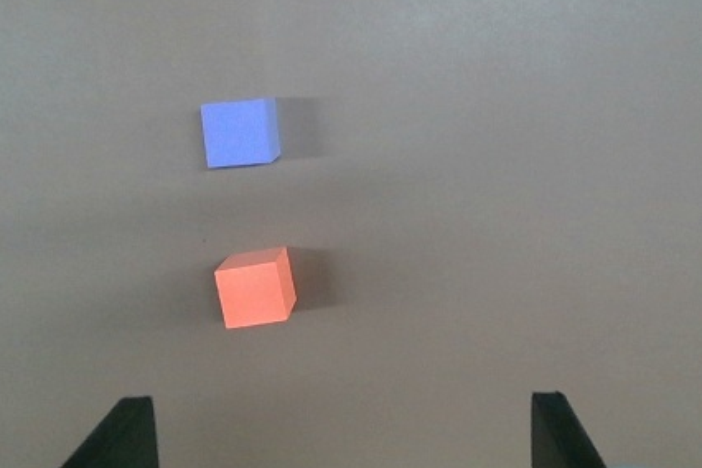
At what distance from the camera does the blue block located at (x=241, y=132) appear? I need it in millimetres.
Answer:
597
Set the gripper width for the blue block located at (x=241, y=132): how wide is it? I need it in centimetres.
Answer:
6.8
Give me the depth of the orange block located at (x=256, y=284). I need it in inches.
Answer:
24.4
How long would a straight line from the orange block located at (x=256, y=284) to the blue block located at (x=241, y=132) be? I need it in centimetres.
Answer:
14.8
